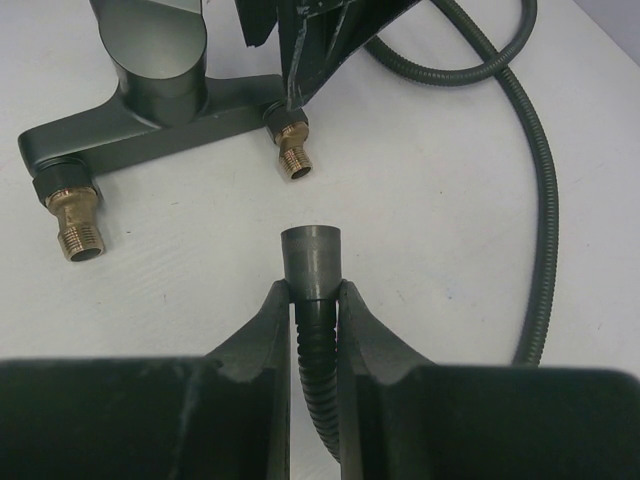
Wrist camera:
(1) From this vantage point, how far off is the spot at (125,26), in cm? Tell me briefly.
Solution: Depth: 18.6 cm.
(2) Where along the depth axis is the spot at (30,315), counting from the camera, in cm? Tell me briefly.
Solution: Somewhere near 21.4 cm.
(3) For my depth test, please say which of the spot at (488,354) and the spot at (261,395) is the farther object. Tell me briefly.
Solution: Looks like the spot at (488,354).
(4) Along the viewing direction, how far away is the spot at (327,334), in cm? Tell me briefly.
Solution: That's 13.4 cm.
